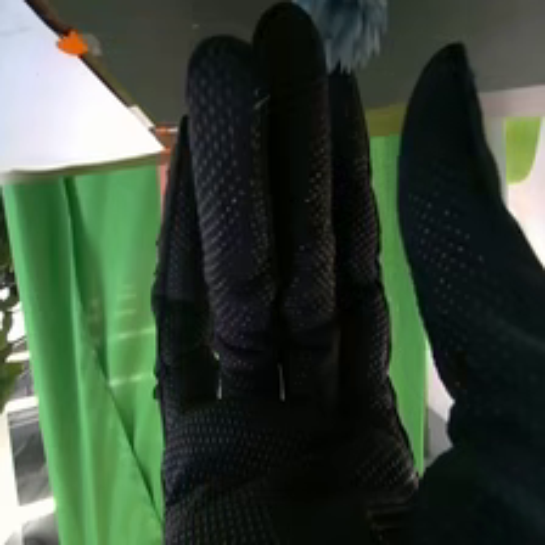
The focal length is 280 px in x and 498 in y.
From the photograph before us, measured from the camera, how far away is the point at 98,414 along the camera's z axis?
1238 mm

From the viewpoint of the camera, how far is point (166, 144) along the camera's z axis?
0.284 meters

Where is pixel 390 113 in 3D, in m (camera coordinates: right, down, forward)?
(0.119, -0.091, 0.282)

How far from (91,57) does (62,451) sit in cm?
144.9

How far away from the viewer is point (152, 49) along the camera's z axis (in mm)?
140

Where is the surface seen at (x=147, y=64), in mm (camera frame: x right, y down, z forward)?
(-71, -64, 152)

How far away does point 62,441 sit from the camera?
1.198m

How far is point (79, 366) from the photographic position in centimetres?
121.6

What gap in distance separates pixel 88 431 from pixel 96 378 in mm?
138

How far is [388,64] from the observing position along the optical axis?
0.186 meters

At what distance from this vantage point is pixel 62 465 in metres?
1.199

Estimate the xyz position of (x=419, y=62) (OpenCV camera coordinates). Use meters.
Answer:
(0.099, -0.081, 0.187)

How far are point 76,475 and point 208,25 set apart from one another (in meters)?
1.498

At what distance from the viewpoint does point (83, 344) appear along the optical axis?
1216 millimetres

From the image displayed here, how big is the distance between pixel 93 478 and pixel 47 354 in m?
0.367

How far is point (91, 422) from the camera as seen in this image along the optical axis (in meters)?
1.230

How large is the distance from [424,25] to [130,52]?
0.158 m
